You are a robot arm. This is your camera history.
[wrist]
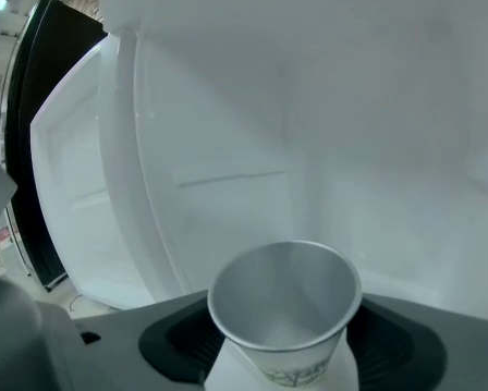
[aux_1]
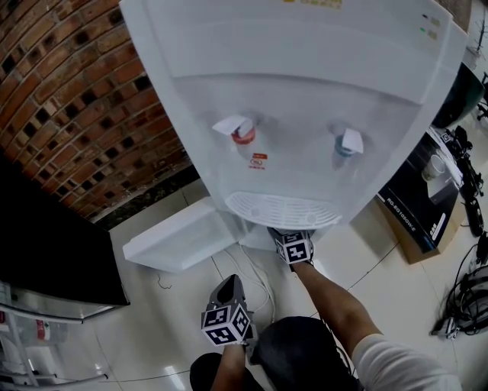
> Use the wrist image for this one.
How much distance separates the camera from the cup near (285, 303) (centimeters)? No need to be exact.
9
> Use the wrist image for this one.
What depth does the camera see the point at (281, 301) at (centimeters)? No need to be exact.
9
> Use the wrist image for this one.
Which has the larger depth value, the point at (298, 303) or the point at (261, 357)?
point at (298, 303)
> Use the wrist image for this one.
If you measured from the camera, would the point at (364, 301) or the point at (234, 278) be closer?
point at (364, 301)
